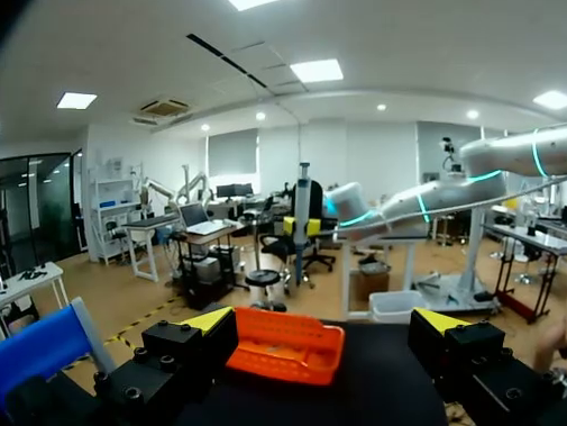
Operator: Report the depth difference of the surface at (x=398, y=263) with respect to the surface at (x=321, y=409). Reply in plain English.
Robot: About 2.65 meters.
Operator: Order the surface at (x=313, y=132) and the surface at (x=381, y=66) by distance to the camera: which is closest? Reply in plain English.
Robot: The surface at (x=381, y=66), by the look of it.
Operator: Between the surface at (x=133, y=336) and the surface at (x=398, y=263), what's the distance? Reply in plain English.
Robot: Just about 3.28 meters.
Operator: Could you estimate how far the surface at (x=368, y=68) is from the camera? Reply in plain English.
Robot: Around 2.48 meters.
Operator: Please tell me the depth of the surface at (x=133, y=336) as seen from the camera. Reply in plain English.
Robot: 1.57 meters from the camera.
